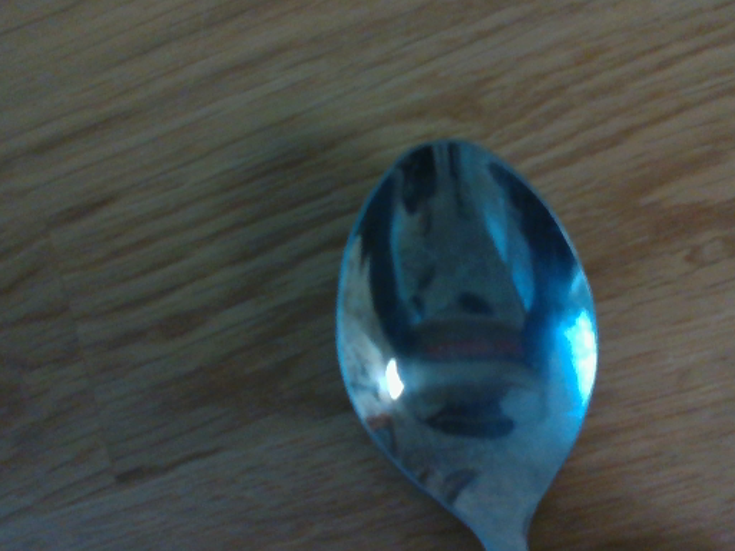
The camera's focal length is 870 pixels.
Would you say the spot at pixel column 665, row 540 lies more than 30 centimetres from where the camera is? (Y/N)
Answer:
N
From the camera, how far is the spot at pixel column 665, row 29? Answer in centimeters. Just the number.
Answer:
16.1
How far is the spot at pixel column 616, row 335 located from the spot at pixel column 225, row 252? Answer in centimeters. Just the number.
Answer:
7.1
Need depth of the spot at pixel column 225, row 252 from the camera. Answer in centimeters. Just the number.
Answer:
15.6
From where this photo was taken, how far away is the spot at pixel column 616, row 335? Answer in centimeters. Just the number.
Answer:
15.4
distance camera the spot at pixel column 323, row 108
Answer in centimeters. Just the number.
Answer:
16.0
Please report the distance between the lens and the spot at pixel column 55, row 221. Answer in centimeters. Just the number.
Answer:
15.7
